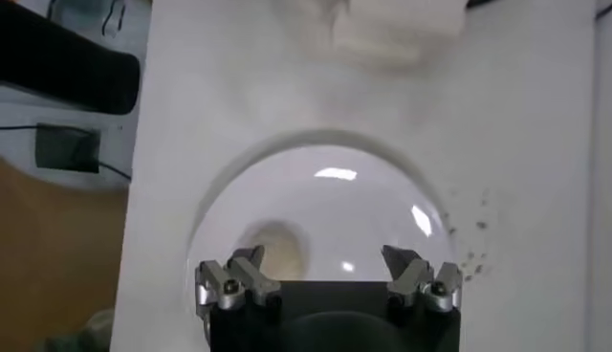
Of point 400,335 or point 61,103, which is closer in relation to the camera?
point 400,335

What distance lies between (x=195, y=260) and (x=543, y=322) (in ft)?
1.46

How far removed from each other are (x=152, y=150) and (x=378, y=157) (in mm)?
271

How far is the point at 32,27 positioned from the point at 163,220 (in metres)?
0.57

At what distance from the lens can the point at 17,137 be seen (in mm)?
836

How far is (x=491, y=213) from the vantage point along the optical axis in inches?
15.83

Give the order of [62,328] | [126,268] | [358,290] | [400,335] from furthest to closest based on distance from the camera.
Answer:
[62,328], [126,268], [358,290], [400,335]

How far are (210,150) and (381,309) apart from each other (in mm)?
296

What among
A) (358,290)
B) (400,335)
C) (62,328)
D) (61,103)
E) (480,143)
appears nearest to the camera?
(400,335)

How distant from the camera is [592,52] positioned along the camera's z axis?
0.42 metres

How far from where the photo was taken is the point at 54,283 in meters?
0.93

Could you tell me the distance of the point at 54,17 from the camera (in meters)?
0.89

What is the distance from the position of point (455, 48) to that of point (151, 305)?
1.628 ft

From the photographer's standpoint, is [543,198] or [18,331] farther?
[18,331]

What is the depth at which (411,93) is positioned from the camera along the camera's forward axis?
401 millimetres

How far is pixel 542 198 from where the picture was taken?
40.7cm

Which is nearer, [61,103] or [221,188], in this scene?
[221,188]

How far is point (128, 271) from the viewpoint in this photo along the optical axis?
36.5cm

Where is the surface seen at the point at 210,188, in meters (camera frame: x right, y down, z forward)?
(-0.119, 0.014, 0.377)

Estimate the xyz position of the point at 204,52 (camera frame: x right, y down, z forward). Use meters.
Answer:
(-0.130, -0.154, 0.385)

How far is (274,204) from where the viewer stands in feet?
1.22

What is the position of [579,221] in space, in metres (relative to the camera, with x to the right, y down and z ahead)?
(0.355, 0.058, 0.409)

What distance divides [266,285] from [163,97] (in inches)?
12.37
